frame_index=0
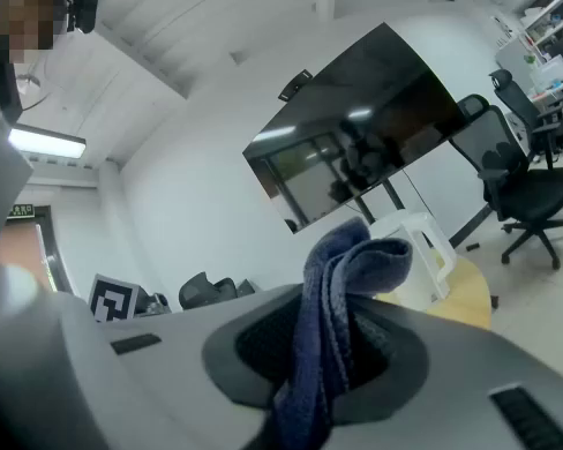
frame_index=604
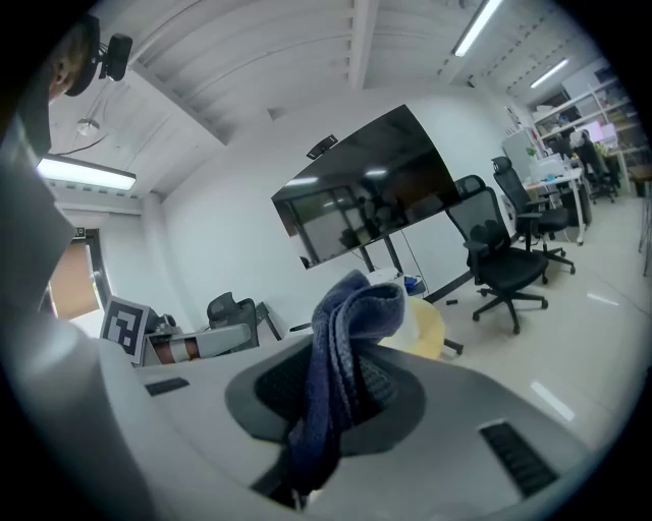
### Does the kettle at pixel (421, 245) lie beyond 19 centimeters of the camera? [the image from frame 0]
Yes

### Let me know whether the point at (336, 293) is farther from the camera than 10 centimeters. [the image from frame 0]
No

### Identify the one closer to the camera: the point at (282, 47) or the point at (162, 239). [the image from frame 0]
The point at (282, 47)

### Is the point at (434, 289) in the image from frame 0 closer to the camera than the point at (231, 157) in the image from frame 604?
Yes

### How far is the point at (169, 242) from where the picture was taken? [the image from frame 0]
Approx. 178 centimeters

